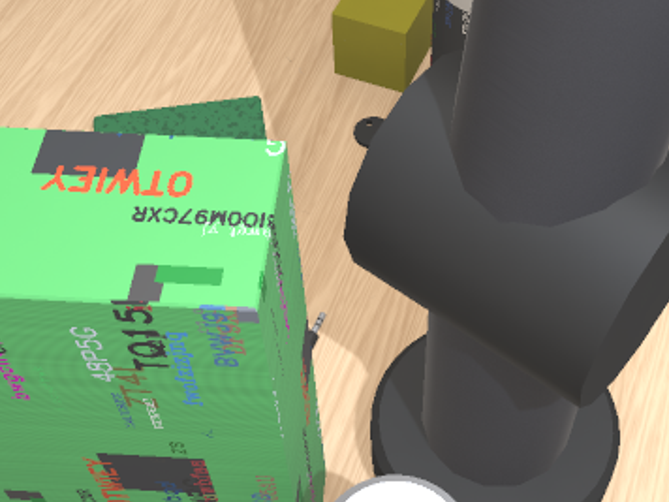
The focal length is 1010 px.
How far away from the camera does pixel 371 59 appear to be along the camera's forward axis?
0.624 metres

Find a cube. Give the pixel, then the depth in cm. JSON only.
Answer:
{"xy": [382, 29], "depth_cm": 60.1}

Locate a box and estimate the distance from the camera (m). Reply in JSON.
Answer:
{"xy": [42, 339], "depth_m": 0.284}

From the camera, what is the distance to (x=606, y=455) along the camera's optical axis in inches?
17.44

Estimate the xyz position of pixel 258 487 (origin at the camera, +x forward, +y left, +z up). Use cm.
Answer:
(35.4, 2.7, -8.3)

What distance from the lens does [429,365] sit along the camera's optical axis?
0.408 metres

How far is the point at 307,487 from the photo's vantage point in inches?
15.82

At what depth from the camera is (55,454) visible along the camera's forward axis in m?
0.345

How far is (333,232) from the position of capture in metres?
0.571

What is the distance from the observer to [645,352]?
51.4cm

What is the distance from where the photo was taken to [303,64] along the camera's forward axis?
0.654m
